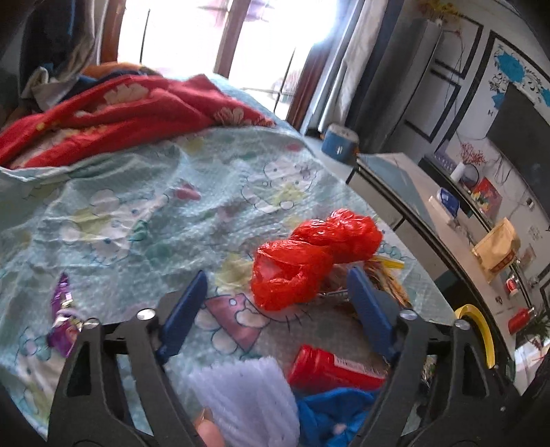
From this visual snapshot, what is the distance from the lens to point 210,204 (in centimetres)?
21.8

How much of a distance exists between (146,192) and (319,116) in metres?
1.945

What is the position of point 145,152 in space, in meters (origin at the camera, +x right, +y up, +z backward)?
(-0.177, 0.091, -0.241)

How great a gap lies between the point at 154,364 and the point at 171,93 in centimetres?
36.7

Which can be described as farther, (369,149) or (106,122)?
(369,149)

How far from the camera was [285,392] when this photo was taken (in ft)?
0.301

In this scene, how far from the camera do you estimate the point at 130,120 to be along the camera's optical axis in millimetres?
236

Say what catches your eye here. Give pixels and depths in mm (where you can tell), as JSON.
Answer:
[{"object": "red canister", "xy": [330, 368], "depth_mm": 118}, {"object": "small purple wrapper", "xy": [64, 320]}, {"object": "crumpled red plastic bag", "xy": [309, 261], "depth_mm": 157}, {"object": "blue bag", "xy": [330, 413]}]

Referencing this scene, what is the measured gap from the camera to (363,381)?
113mm

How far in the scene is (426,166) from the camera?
155.4 centimetres

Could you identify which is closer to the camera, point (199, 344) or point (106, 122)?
point (199, 344)

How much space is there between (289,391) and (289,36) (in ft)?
6.394

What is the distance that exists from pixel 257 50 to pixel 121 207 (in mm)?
1666

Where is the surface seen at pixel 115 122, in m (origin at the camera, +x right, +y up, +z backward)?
(-0.248, 0.150, -0.233)

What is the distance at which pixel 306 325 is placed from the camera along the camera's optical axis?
0.163m

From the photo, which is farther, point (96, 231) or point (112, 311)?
point (96, 231)

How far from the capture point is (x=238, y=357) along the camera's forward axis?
13.2cm

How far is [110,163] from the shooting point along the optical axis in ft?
0.671
